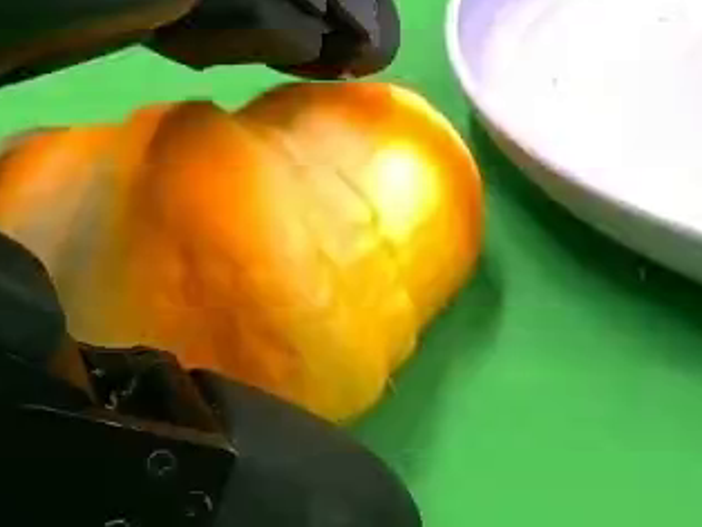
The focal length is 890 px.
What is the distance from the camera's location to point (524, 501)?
13.7 centimetres

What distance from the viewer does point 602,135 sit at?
0.209 meters

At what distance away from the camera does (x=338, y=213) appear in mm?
137

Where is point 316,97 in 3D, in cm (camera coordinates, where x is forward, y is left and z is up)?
(15.3, 0.6, 2.9)

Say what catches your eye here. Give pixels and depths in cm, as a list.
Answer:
- golden-orange bread (249, 240): 12.7 cm

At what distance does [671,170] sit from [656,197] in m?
0.012

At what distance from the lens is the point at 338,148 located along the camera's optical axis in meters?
0.146

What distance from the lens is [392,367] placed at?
14.1 centimetres

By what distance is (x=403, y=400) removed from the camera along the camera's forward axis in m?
0.154

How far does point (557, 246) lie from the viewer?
0.600 feet

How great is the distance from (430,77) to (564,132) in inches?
1.93

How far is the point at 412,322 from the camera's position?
14.5 centimetres

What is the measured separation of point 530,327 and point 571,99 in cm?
7.9

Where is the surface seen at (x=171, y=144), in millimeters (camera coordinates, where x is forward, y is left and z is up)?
(133, 28, 18)

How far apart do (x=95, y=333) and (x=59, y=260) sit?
0.014 metres

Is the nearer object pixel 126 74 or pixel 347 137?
pixel 347 137

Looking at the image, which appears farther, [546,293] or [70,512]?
[546,293]

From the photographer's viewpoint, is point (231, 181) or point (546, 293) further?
point (546, 293)
